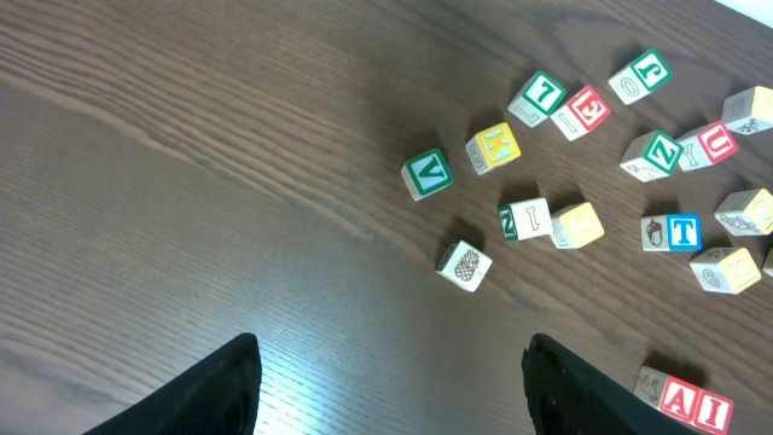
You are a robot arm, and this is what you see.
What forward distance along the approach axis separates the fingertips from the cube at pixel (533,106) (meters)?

about 0.262 meters

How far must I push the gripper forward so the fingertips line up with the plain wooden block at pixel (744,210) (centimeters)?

about 23.2 centimeters

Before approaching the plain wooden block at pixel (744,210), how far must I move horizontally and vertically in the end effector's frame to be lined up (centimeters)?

right by 30.4 centimeters; down by 6.9 centimeters

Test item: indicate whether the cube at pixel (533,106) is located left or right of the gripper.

right

